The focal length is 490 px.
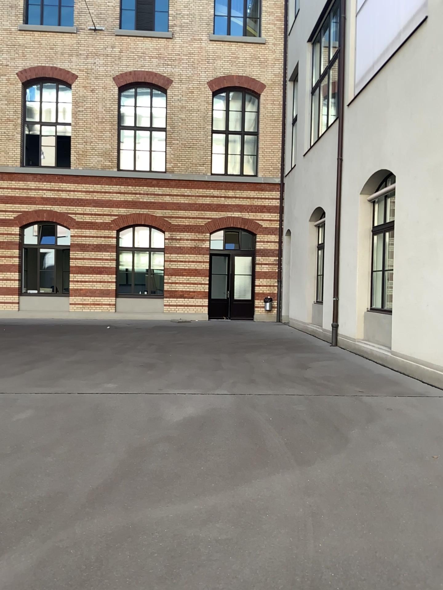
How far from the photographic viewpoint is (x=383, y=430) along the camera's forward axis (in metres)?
4.49

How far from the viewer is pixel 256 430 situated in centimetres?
441

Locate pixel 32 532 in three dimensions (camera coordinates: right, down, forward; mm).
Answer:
(-1020, 1285, 2643)

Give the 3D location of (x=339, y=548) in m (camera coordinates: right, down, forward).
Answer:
(0.60, 1.31, 2.52)

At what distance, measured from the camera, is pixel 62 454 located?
12.4ft

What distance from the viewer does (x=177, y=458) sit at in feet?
12.2

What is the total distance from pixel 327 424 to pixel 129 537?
2.51 meters

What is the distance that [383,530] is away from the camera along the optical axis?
2.70m

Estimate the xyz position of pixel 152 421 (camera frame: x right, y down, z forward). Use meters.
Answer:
(-0.66, 1.20, 4.61)

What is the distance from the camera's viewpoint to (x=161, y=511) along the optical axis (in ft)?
9.47

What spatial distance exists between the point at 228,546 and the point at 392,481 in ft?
4.57

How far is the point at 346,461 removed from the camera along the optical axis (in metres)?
3.72

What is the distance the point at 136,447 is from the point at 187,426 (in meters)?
0.65

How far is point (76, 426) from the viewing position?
4.42 m

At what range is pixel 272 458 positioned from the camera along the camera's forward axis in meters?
3.76
